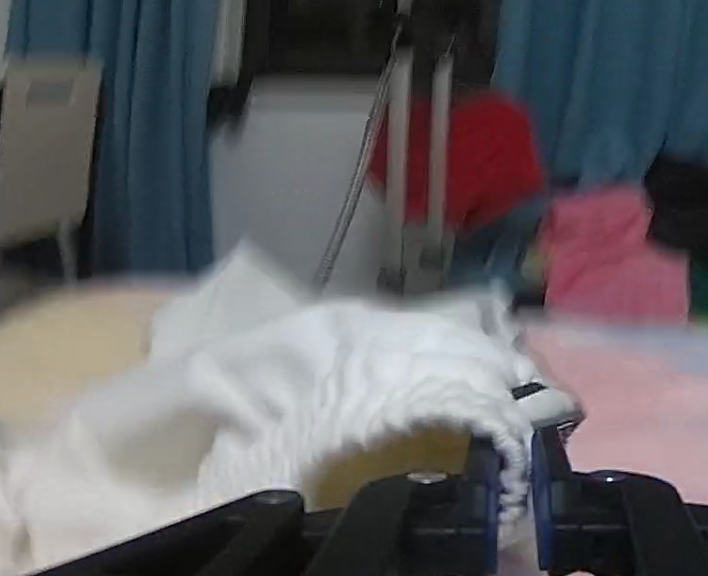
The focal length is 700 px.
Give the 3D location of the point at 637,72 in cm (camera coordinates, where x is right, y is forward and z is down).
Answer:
(67.9, 157.2, -53.8)

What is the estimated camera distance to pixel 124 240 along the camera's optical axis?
2.001 meters

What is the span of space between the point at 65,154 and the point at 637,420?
4.352 ft

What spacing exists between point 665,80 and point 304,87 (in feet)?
3.144

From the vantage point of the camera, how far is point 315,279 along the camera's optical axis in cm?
195.5

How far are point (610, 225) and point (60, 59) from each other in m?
1.660

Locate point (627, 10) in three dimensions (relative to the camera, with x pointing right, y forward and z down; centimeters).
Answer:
(64.5, 153.3, -68.8)

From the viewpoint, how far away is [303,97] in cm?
186.4

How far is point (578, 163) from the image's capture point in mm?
1624

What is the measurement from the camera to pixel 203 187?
6.383ft

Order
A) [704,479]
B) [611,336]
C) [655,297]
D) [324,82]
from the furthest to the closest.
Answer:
[324,82] > [655,297] > [611,336] > [704,479]

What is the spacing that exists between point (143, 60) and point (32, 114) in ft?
2.000

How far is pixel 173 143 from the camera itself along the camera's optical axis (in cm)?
188.1

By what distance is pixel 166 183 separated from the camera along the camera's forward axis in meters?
1.925

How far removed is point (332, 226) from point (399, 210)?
0.650 meters

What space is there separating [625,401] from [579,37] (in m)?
1.266

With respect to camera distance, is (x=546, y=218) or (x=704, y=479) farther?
(x=546, y=218)

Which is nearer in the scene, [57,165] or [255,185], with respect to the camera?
[57,165]

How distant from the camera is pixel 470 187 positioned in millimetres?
1429

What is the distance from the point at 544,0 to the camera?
5.127 ft

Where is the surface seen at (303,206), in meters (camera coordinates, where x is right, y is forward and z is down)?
(-0.143, 1.932, -0.221)

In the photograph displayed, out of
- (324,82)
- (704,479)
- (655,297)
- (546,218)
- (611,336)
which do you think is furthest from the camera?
(324,82)
